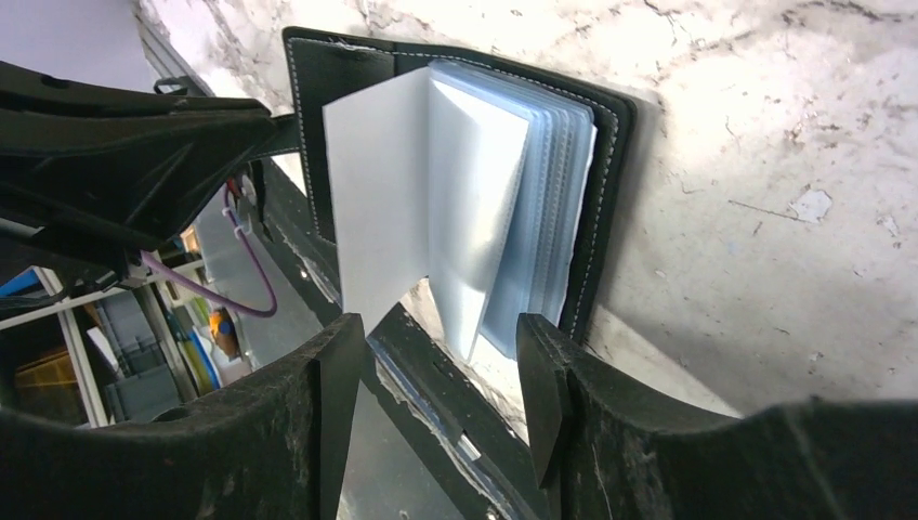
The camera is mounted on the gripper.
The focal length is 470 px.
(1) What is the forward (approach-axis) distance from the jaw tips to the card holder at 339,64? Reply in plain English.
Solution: I'd say 99mm.
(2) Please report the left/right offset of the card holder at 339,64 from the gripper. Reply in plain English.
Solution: Close to 41mm left.
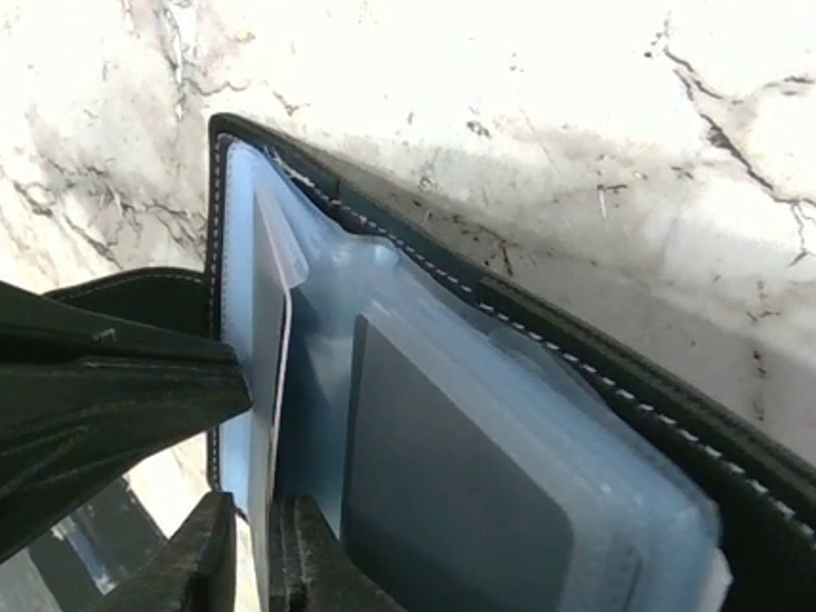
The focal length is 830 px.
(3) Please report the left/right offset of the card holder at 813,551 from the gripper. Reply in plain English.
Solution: Close to 66mm right.
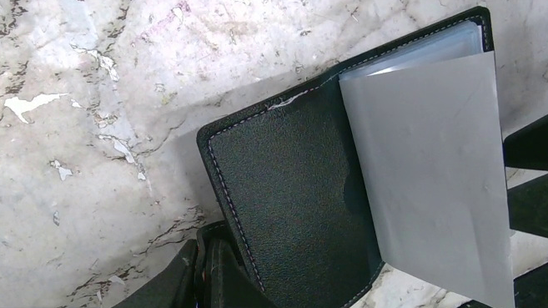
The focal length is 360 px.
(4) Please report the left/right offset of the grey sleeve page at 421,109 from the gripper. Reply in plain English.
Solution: Close to 75mm right.
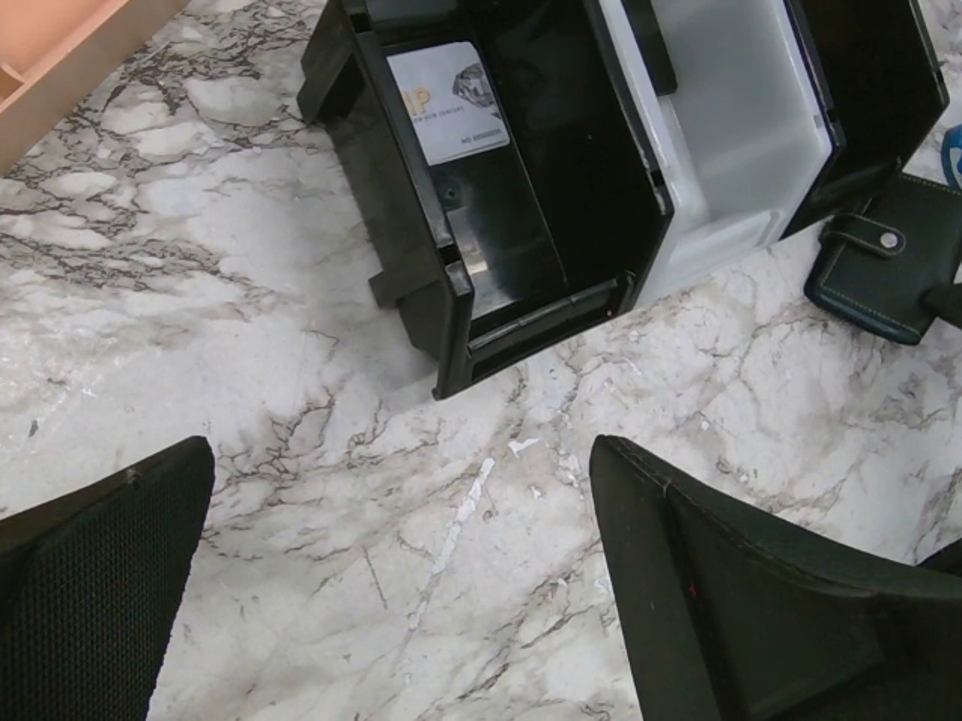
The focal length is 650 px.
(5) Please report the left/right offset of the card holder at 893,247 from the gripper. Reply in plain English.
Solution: Close to 313mm right.
